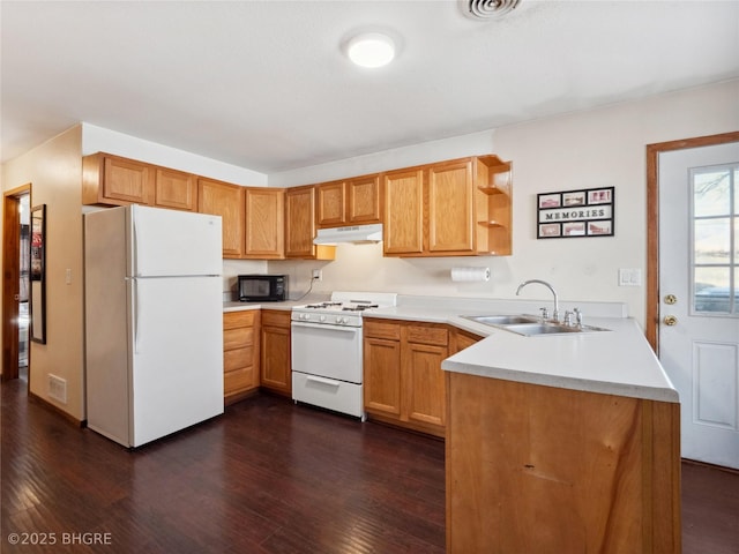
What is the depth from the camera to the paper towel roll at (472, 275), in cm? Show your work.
Edges: (450, 274), (490, 274)
Physical size parallel to the image plane ≈ 32.3 cm
Size in the image = 490 - 450 = 40 px
Focal length ≈ 360 px
Depth = focal length · physical size / size in the image = 360 · 32.3 / 40 = 290.7 cm
